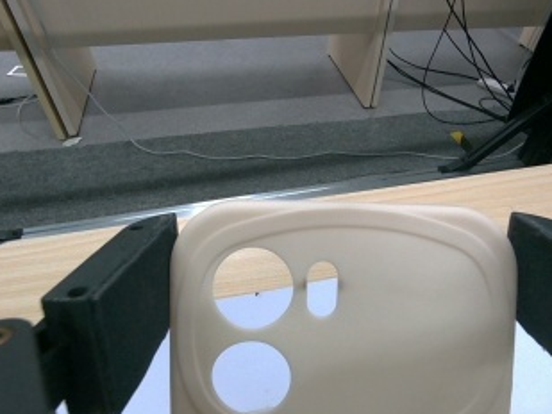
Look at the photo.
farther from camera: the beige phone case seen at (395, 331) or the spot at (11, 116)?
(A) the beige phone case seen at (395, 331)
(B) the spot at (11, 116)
B
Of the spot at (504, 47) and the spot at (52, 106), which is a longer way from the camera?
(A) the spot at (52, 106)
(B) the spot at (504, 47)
B
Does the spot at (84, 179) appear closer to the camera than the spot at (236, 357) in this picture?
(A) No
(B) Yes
A
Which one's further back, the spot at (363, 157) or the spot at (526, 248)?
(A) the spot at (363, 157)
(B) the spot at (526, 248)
A
